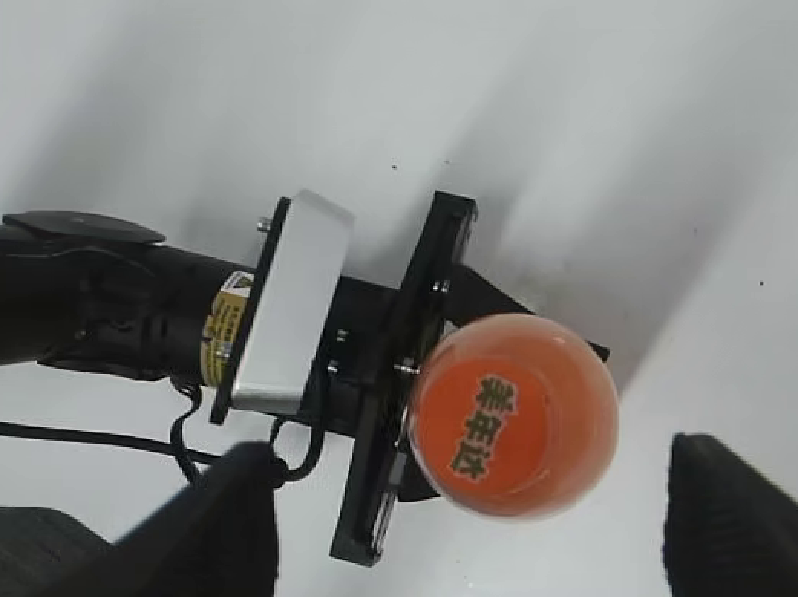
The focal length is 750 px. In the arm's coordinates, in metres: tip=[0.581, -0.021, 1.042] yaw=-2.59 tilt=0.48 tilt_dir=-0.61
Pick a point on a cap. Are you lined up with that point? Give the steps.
Cap: at (501, 417)
Spot straight below the gripper: (502, 466)
Gap right in the image ≈ 0.000 m
Gap up in the image ≈ 0.010 m
Image right, in the arm's axes = (cos(yaw), sin(yaw)) = (cos(-2.59), sin(-2.59)) = (-0.852, -0.524)
Image up, in the arm's axes = (-sin(yaw), cos(yaw)) = (0.524, -0.852)
Move = gap right × image right + gap up × image up = 0.000 × (-0.852, -0.524) + 0.010 × (0.524, -0.852) = (0.005, -0.009) m
Target = tip + move = (0.581, -0.021) + (0.005, -0.009) = (0.586, -0.030) m
Distance to move = √(0.005² + (-0.009)²) = 0.010 m
Lined up (within 0.02 m)? 0.010 < 0.02, so yes
